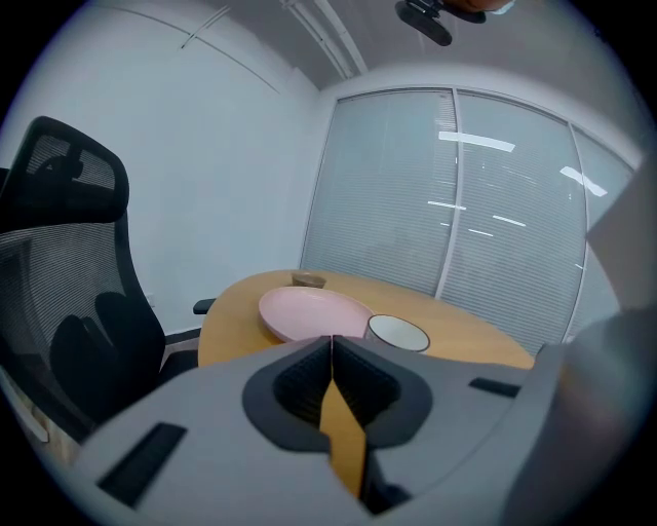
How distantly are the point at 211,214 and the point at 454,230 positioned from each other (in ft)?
4.97

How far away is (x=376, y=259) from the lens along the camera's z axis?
3.448 ft

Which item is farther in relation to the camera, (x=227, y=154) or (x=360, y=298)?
(x=227, y=154)

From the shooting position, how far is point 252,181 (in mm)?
965

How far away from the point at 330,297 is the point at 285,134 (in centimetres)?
138.5

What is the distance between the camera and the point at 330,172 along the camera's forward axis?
3.985 ft

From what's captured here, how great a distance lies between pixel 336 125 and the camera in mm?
1162

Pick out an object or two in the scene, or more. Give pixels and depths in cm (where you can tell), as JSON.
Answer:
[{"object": "pink plate", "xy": [308, 311], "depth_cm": 34.9}, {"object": "small brown bowl", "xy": [308, 279]}]

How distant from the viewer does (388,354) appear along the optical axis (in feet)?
0.24

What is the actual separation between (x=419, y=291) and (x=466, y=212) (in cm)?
58.0

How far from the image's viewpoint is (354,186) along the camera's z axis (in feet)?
3.65

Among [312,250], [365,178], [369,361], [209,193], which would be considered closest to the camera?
[369,361]

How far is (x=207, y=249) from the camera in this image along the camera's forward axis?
851mm

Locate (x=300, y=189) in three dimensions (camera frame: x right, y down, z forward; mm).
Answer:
(-256, -641, 1239)

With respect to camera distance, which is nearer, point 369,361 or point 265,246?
point 369,361

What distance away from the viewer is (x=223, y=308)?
27.0 centimetres

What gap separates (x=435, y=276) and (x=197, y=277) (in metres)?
1.53

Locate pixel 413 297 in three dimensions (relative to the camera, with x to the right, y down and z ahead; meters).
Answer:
(0.400, 0.161, 0.684)
